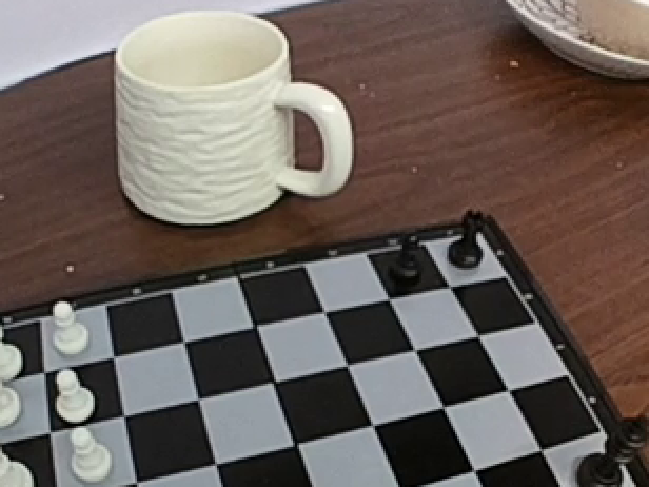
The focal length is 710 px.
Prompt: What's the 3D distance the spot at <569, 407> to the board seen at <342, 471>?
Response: 4.1 inches

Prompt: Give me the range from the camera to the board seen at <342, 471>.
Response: 10.3 inches

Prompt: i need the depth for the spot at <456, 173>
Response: 17.0 inches

